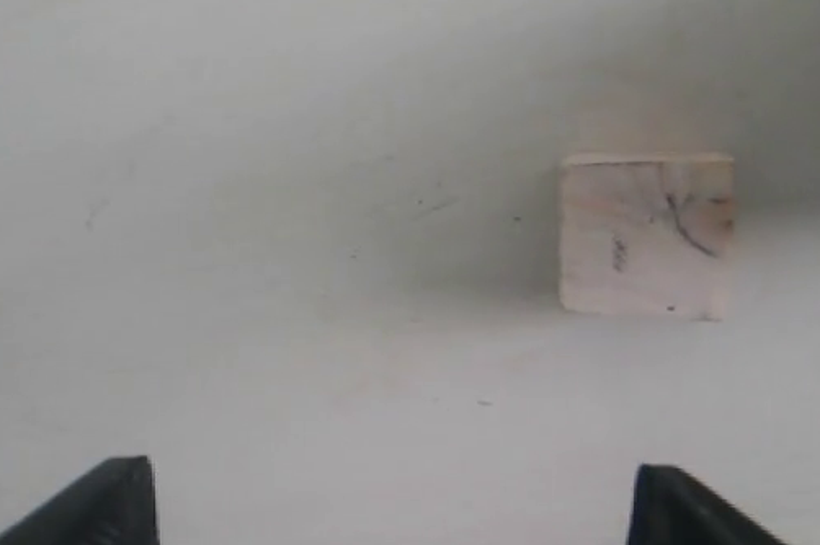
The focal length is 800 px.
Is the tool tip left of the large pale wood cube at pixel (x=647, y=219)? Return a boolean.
true
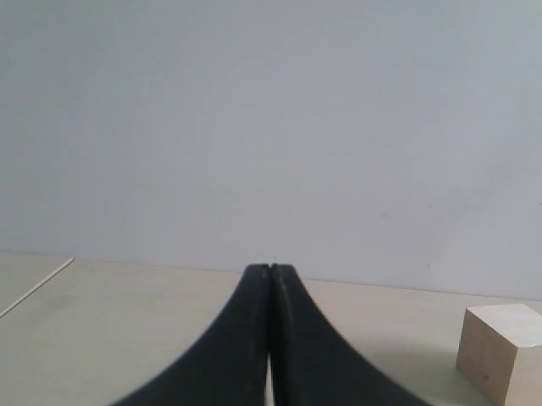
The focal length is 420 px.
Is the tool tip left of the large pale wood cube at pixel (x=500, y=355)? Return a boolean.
true
